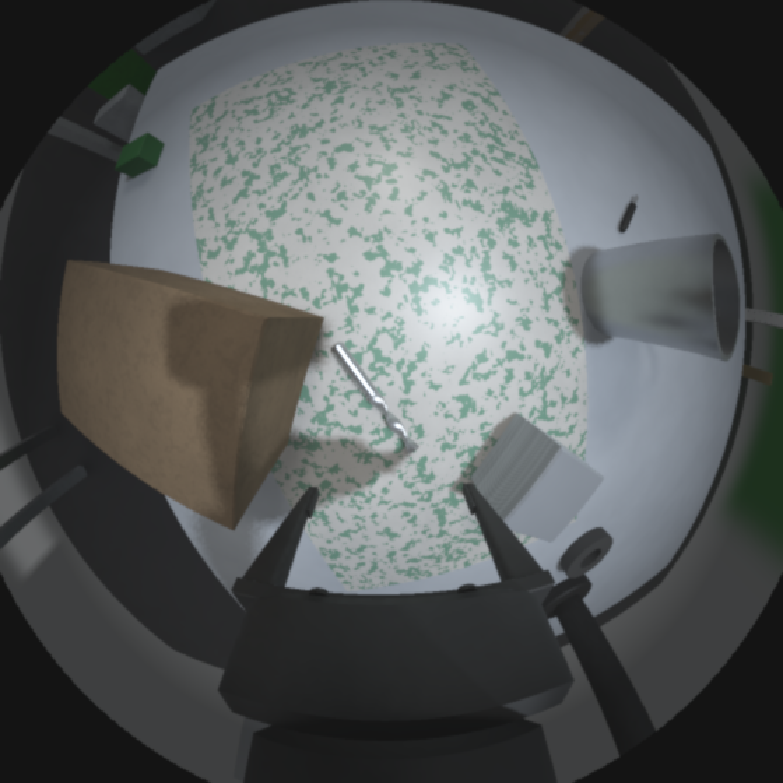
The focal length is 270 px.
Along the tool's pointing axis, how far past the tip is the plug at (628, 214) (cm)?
Looks like 6.1 centimetres.
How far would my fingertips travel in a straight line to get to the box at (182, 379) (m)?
0.092 metres.
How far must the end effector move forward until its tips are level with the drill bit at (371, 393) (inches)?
Approx. 2.0 inches.
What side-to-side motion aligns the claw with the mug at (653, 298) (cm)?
Around 14.0 centimetres to the right.
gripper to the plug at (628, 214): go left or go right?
From what I can see, right.
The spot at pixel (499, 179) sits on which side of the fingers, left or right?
Pretty sure it's right.
